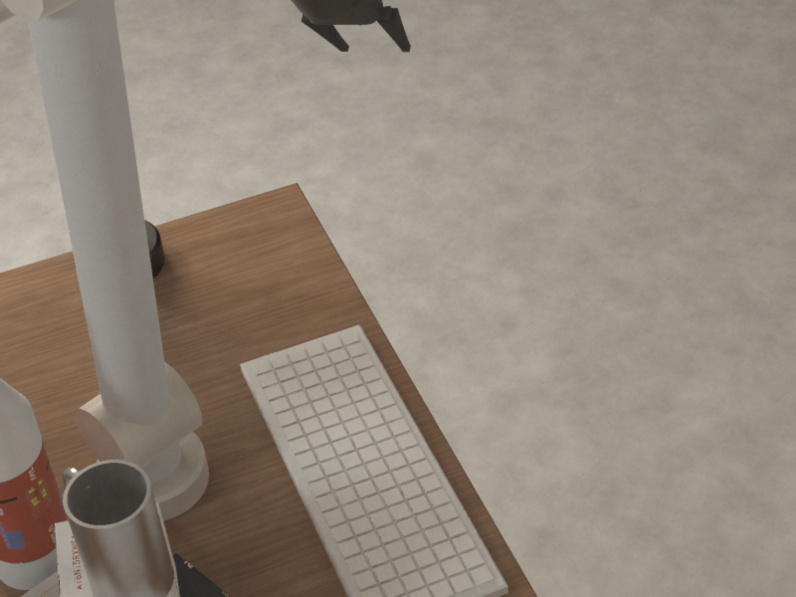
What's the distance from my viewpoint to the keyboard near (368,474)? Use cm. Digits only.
145
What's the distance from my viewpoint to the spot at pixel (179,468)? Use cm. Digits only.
144
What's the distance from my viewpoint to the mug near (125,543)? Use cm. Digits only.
114
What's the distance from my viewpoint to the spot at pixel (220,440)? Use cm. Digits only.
151
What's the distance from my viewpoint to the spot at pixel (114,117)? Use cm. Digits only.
111
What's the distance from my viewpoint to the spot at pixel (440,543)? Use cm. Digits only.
139
